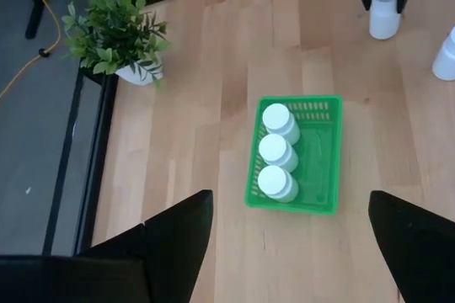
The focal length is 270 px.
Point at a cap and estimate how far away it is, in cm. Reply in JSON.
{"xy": [272, 177], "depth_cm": 33.1}
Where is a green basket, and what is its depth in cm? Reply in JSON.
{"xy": [317, 109], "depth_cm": 37.6}
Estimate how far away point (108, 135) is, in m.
0.54
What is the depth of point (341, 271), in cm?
34.3
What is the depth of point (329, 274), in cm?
34.6
